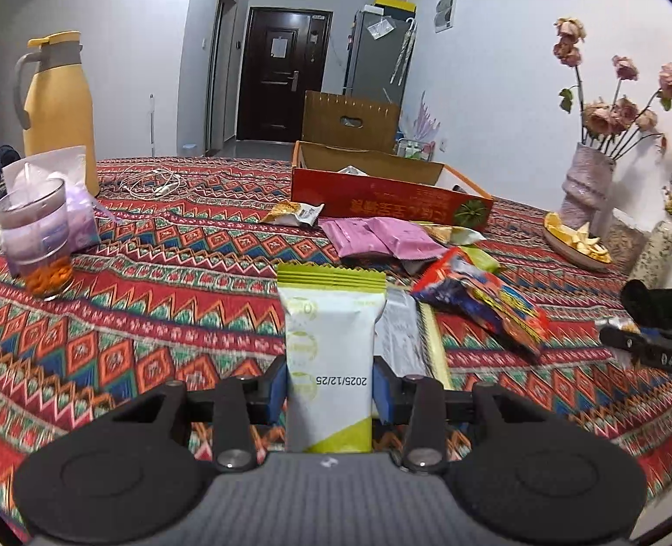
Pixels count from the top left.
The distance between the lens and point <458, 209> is 0.50 m.
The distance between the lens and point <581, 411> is 0.22 m.
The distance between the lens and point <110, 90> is 2.07 m.
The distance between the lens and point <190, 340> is 0.24 m.
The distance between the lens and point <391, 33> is 2.46 m.
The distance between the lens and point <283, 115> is 4.43 m.
